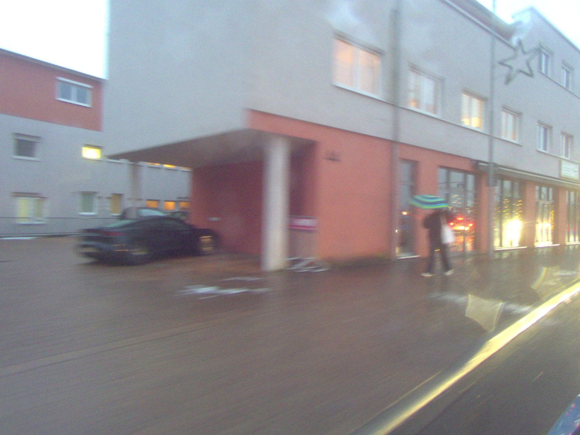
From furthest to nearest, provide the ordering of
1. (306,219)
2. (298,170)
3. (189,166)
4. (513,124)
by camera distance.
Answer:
(513,124) → (189,166) → (298,170) → (306,219)

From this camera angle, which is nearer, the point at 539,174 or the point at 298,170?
the point at 298,170

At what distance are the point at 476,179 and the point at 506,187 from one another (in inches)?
87.2

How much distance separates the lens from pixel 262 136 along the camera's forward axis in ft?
27.9

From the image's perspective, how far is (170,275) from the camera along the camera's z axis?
762 cm

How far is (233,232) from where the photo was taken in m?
12.8

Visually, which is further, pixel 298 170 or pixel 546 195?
pixel 546 195

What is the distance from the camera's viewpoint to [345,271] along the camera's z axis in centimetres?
802

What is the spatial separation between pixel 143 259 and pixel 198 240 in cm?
196

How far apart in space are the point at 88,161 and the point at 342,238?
21.1m

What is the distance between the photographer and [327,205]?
8940 millimetres

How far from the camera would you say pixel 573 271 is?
9194mm

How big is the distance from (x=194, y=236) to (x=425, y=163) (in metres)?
7.48

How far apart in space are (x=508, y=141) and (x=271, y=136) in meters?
11.1

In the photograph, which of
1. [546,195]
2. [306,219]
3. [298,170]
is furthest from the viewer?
[546,195]

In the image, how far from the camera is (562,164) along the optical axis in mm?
17936

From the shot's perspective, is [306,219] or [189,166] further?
[189,166]

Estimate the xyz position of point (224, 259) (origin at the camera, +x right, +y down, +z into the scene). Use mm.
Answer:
(-1820, 1123, 10227)

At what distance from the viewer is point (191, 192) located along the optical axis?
567 inches

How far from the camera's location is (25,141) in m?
25.6

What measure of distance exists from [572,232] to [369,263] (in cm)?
1650

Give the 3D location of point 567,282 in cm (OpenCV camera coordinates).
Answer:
(591, 134, 768)

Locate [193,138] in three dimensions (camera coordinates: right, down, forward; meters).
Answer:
(-2.36, -1.85, 8.95)
